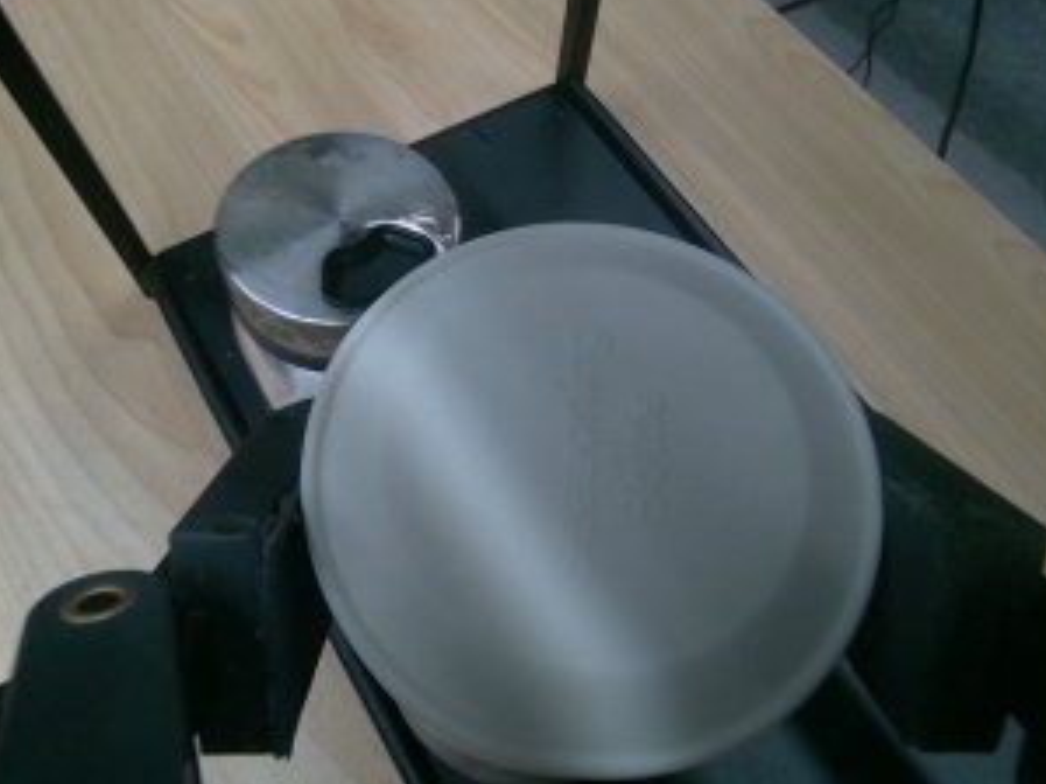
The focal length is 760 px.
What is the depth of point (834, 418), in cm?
7.4
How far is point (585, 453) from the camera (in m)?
0.071
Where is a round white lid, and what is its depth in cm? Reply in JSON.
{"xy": [592, 470], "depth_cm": 7.0}
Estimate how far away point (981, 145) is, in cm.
135.5
